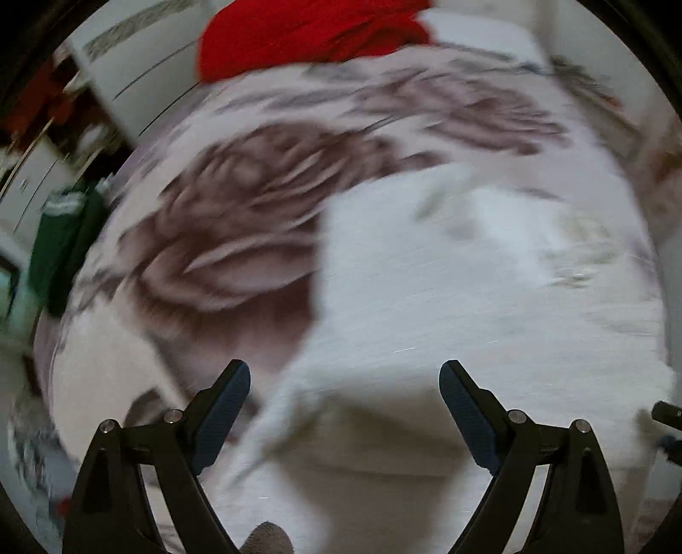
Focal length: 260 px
floral bedspread (x, y)	x=239, y=238
the spot at x=492, y=179 range from camera	30.2cm
spatial distance the spot at x=350, y=420 to the white fuzzy garment at x=469, y=307	14.3cm
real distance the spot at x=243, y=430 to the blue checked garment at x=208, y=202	not found
